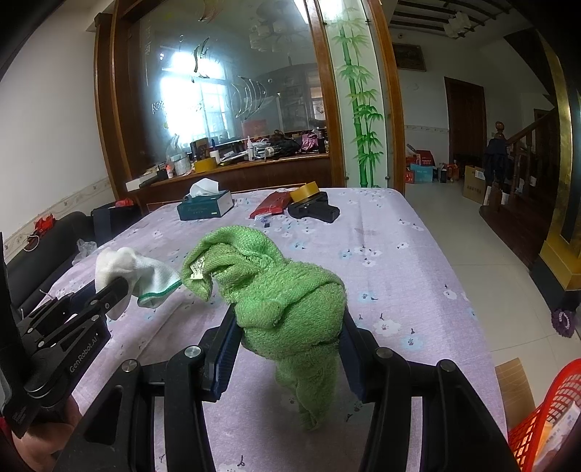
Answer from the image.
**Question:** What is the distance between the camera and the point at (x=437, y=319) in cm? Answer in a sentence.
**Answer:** Seen from the camera, the point at (x=437, y=319) lies at a depth of 19.4 centimeters.

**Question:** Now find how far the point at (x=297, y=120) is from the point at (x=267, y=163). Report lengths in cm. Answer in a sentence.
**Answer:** Measured in 3D, the distance from the point at (x=267, y=163) to the point at (x=297, y=120) is 25.9 centimeters.

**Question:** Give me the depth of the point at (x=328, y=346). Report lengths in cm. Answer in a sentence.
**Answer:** The point at (x=328, y=346) lies at roughly 9.6 centimeters from the camera.

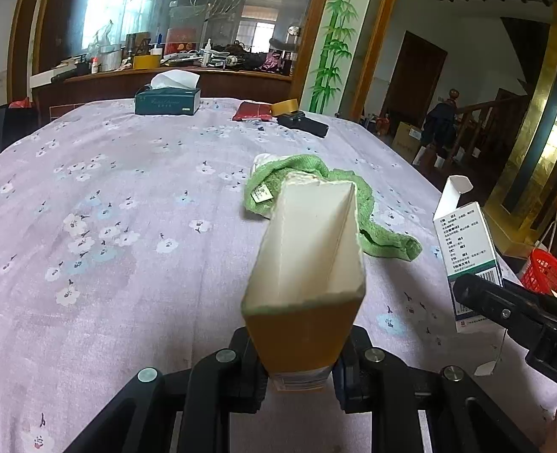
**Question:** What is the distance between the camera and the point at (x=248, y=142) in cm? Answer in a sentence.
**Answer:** Seen from the camera, the point at (x=248, y=142) lies at a depth of 42.9 centimeters.

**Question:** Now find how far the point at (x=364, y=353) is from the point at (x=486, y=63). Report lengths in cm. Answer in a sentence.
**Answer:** Measured in 3D, the distance from the point at (x=486, y=63) to the point at (x=364, y=353) is 618.0 centimeters.

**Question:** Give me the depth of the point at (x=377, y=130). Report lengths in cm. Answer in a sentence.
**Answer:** The point at (x=377, y=130) lies at roughly 405.6 centimeters from the camera.

